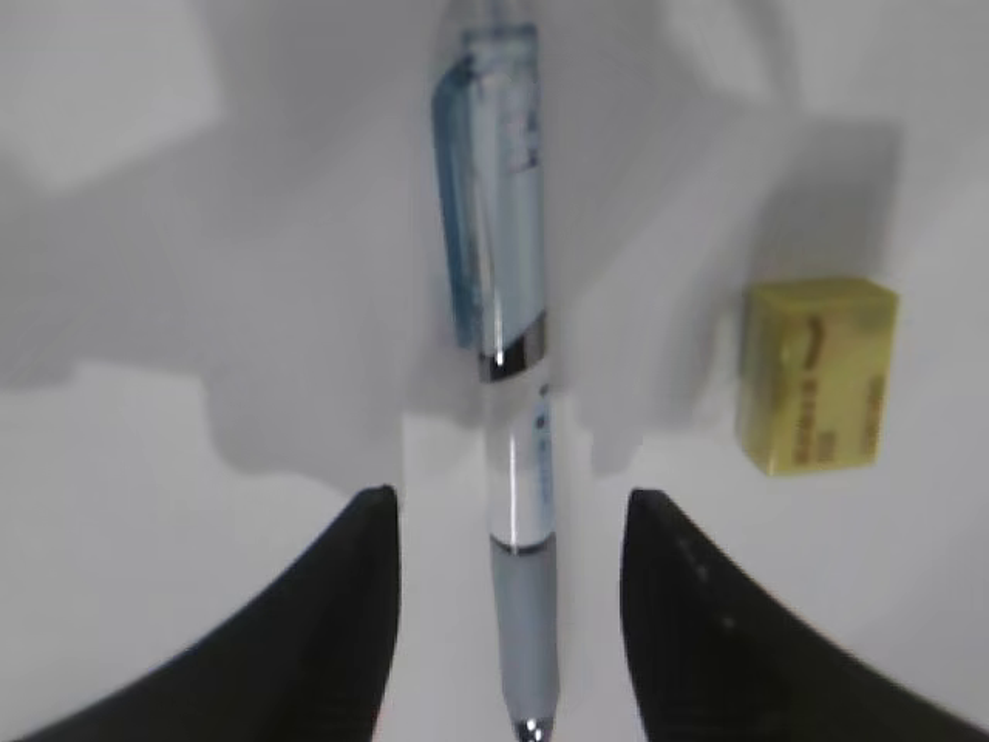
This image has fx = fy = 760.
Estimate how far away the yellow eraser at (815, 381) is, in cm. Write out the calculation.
Real size ≈ 3.3 cm
Edges: (808, 471), (824, 280)
Size in pixels = √((824 - 808)² + (471 - 280)²) = 192 px
Distance = focal length · real size / size in pixels = 760 · 3.3 / 192 = 13.1 cm
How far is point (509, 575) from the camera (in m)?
0.140
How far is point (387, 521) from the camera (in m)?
0.106
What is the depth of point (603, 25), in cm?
11.4
